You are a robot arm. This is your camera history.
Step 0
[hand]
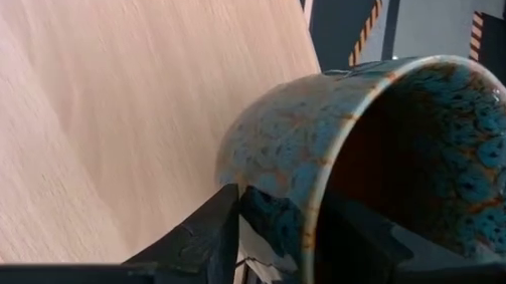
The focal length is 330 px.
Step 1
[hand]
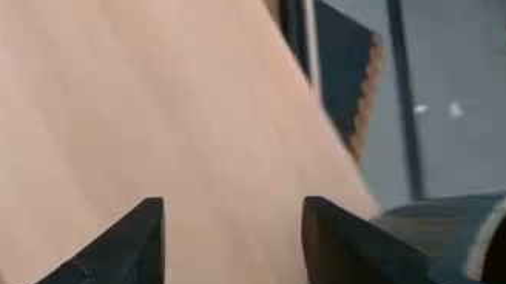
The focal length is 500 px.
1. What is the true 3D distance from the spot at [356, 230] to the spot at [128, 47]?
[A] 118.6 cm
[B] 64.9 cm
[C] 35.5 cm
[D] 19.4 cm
[D] 19.4 cm
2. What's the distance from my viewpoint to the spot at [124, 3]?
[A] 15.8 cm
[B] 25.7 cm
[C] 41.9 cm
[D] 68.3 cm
[B] 25.7 cm
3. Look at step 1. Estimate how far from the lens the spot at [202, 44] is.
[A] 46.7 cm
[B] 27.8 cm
[B] 27.8 cm
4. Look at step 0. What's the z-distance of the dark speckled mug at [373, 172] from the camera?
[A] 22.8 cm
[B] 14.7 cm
[B] 14.7 cm
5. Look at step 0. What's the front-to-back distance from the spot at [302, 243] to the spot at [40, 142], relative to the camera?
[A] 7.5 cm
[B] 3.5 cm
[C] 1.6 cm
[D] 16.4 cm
[A] 7.5 cm
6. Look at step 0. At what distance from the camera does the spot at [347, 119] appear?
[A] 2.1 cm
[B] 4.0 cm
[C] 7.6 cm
[C] 7.6 cm
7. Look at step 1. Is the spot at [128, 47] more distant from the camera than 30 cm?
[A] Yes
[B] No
[B] No
